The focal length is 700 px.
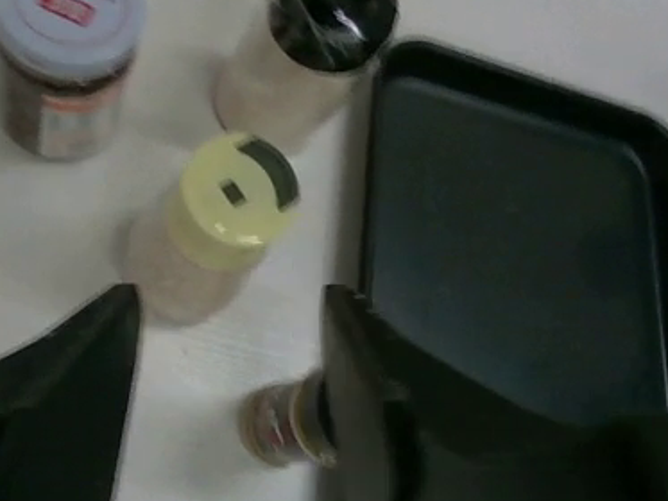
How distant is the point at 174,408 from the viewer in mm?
329

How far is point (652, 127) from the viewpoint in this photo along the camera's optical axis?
498 millimetres

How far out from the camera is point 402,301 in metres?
0.40

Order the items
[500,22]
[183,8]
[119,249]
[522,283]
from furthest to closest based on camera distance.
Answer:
1. [500,22]
2. [522,283]
3. [183,8]
4. [119,249]

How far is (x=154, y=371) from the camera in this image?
0.33 meters

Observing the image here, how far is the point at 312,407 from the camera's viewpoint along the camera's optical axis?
25.5 centimetres

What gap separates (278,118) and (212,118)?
47mm

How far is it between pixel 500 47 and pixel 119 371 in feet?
1.39

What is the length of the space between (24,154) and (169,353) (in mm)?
123

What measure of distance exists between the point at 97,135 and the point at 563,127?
314mm

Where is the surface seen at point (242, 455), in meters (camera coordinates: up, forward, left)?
(-0.098, 0.337, 0.044)

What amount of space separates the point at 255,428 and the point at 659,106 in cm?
39.6

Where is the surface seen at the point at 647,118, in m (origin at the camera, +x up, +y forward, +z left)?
(0.090, 0.496, -0.211)

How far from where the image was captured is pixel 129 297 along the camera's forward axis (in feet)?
0.45

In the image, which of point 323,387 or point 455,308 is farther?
point 455,308

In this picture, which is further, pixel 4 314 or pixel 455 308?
pixel 455 308

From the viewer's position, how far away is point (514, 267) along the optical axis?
43.6 centimetres

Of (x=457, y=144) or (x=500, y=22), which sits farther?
(x=500, y=22)

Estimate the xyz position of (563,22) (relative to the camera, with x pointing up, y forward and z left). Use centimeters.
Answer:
(16.6, 52.2, -16.5)

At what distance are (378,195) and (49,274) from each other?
0.620 feet

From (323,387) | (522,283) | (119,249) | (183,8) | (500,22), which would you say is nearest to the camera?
(323,387)

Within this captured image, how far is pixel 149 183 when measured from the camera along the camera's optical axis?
355 millimetres

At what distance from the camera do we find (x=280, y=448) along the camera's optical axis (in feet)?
0.97
